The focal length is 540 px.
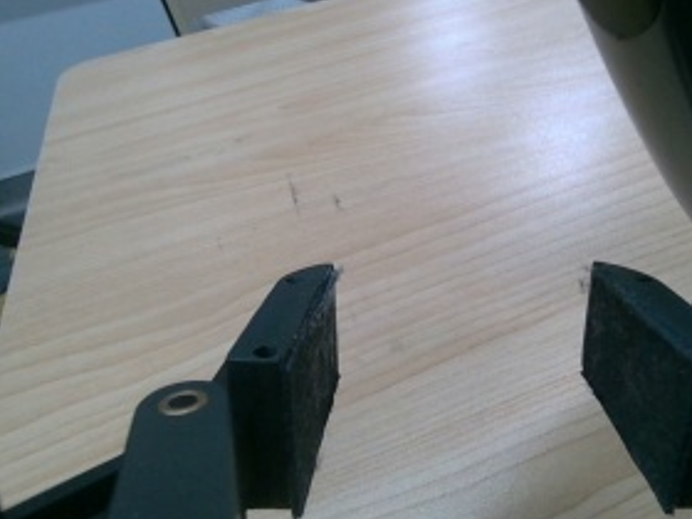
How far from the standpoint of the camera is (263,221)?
0.936ft

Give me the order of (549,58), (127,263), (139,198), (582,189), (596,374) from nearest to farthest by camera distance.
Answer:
1. (596,374)
2. (582,189)
3. (127,263)
4. (139,198)
5. (549,58)

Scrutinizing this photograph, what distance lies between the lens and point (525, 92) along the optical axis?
32.8 centimetres

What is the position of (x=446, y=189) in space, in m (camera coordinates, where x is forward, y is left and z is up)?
(0.276, -0.052, 0.037)

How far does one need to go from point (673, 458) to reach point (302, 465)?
5.5cm

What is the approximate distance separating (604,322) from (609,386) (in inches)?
0.47

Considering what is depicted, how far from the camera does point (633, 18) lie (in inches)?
3.40

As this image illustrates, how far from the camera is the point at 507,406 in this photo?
18.3 centimetres

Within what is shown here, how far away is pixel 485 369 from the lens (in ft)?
0.641

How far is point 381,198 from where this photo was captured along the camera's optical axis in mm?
279

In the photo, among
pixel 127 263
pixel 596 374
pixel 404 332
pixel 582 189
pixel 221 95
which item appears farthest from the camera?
pixel 221 95

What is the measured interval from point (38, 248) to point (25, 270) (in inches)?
0.66

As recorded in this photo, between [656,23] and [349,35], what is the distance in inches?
15.07

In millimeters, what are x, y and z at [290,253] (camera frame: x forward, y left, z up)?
(263, 26, 3)

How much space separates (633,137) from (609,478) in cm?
19.5

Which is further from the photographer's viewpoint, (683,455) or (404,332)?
(404,332)

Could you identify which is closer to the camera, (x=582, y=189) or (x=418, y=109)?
(x=582, y=189)

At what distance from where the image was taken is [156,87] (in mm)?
425

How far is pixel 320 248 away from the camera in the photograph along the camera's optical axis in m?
0.261

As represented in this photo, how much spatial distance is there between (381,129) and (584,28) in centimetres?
18.3

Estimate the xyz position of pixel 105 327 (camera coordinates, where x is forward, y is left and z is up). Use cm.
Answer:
(25.2, 10.7, -3.1)

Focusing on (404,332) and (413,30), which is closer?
(404,332)

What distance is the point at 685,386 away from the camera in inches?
2.72
